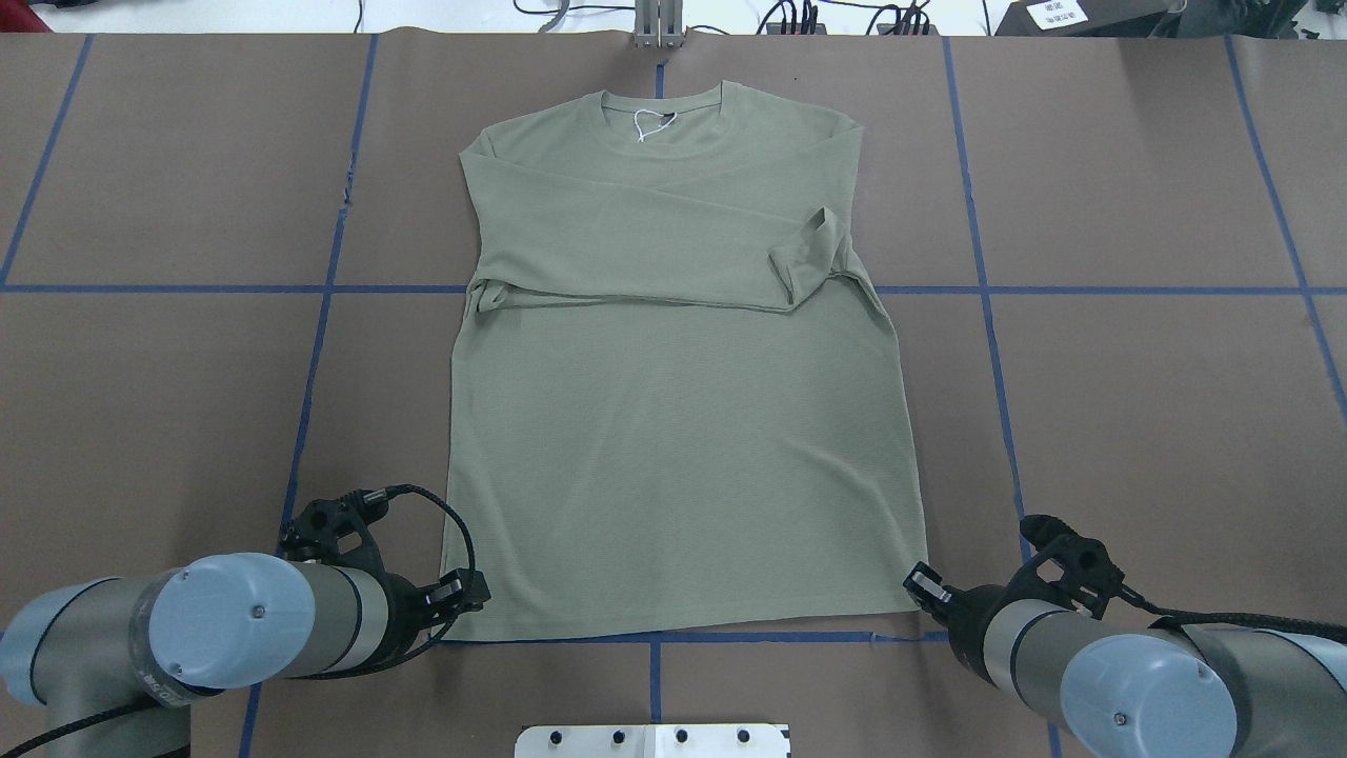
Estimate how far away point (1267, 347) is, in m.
0.890
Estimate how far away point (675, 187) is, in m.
0.942
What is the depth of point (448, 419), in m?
0.834
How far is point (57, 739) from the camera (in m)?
0.434
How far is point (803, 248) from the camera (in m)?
0.905
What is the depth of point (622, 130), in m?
0.982
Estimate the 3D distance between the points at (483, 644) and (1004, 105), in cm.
94.3
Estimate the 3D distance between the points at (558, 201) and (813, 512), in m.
0.496
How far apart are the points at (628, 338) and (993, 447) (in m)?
0.436
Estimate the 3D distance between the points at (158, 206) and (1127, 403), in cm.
120.9
